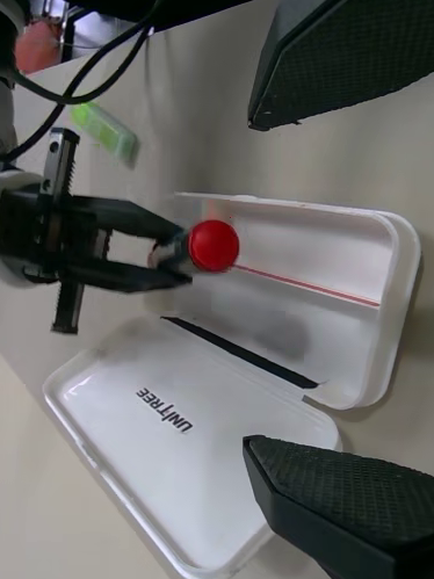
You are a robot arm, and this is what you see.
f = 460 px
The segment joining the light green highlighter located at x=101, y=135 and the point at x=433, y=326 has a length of 33.1 cm.
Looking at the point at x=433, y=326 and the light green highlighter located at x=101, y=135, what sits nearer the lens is the point at x=433, y=326.
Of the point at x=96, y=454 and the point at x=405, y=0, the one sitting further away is the point at x=96, y=454.
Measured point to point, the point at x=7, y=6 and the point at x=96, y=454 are 26.6 cm apart.
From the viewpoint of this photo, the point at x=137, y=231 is 23.0 cm away.
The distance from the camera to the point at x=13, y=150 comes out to 29.7 cm.
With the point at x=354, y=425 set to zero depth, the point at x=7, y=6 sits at 7.6 cm.
